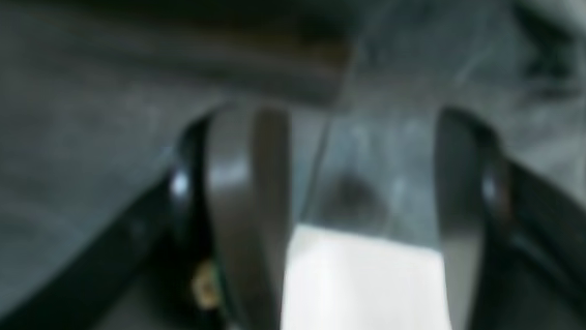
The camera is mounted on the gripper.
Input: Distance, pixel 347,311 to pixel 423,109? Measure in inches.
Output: It comes to 2.5 in.
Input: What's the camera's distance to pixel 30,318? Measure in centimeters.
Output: Approximately 6.9 cm.
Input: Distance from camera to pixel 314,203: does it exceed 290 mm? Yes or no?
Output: No
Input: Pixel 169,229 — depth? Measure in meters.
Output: Approximately 0.085 m.
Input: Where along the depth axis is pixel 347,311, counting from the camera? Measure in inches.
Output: Approximately 6.4 in.
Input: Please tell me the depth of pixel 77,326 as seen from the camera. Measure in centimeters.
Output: 6.7 cm or so.
